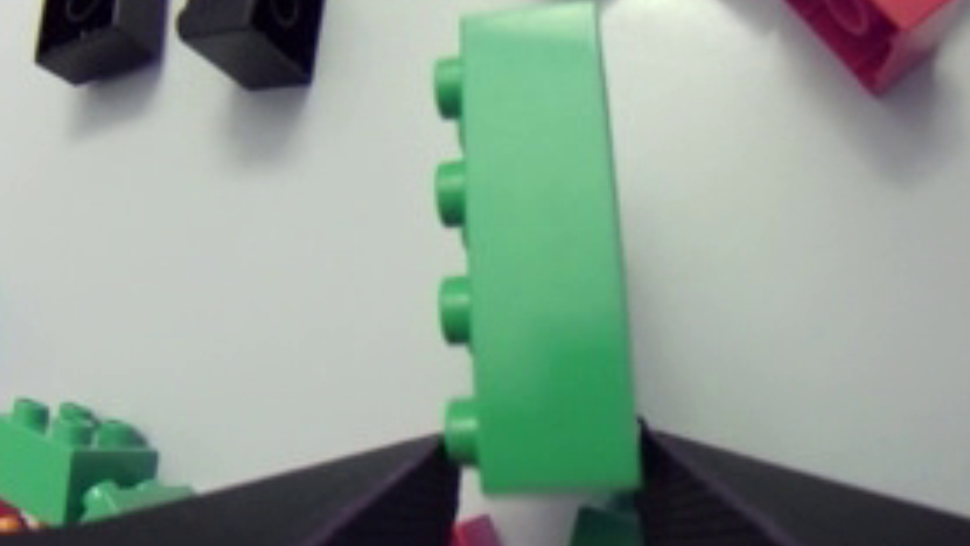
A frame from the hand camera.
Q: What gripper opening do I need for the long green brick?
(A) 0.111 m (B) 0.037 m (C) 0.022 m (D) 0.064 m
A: (C)
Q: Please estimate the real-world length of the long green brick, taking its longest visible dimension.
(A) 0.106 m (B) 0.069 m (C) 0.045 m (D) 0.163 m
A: (B)
